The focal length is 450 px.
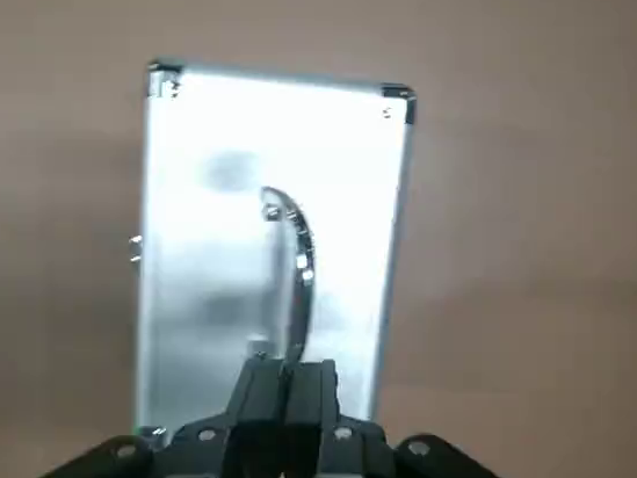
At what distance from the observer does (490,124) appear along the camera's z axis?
420mm

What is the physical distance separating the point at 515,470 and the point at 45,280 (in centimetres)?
51.6

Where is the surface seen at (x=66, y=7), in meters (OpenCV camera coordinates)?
(-0.218, -0.200, 0.387)

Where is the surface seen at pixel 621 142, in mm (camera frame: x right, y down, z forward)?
(291, -93, 429)

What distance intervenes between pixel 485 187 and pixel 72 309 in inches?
16.18

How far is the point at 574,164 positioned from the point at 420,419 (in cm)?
29.6

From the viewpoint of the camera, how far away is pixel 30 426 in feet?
1.44

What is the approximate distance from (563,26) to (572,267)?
22.8 centimetres

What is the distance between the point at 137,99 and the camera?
40.1cm

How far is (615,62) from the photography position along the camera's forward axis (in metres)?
0.42

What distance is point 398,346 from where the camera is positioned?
1.467 feet

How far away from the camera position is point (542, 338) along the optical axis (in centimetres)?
45.4

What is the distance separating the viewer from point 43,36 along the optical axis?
0.39 metres

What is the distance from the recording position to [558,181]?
0.43 meters

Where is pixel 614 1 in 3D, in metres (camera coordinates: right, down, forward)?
(0.270, -0.217, 0.410)

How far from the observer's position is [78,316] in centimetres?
42.6

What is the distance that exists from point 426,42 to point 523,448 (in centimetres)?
42.4

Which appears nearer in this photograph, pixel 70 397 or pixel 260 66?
pixel 260 66

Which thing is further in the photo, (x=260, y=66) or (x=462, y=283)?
(x=462, y=283)

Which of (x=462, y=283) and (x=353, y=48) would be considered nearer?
(x=353, y=48)

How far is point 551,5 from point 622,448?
460mm
